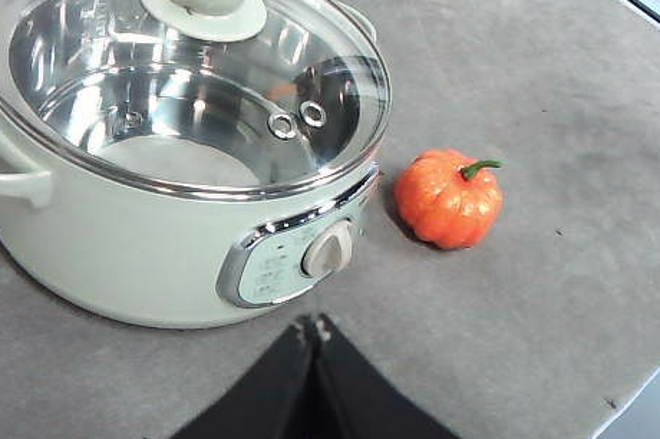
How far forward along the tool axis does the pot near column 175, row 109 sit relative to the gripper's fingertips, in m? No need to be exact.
0.38 m
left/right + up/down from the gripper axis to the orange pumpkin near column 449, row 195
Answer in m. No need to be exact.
Right 0.10 m, down 0.09 m
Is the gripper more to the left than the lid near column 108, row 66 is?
No
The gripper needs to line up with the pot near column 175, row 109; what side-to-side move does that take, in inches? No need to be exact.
Left 4 in
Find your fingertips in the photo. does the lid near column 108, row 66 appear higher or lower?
Higher
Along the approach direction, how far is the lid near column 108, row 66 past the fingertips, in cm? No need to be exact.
34 cm
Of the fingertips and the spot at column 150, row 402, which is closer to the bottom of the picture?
The spot at column 150, row 402
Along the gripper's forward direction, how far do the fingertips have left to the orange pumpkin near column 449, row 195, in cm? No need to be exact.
35 cm
